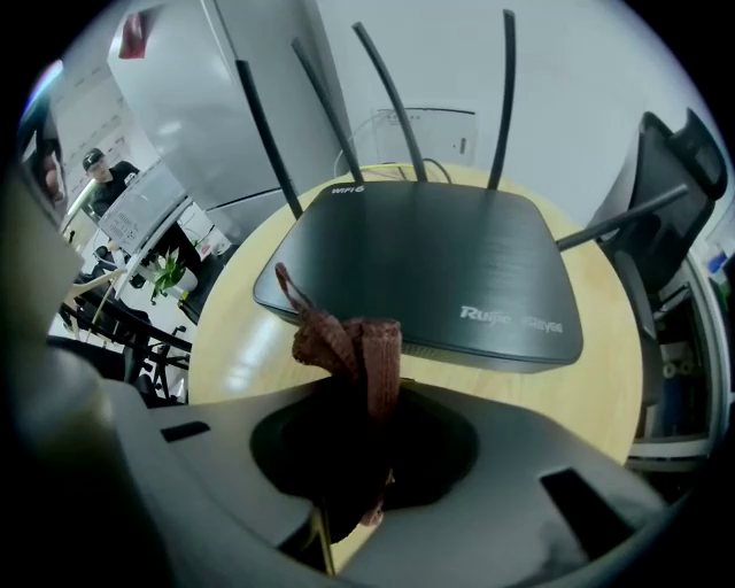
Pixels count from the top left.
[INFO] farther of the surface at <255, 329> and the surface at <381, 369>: The surface at <255, 329>
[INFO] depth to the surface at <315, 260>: 13.7 cm
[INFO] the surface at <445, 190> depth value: 15.9 cm
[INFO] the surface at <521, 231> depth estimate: 11.8 cm
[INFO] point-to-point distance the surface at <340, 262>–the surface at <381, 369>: 8.4 cm
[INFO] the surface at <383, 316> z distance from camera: 10.4 cm
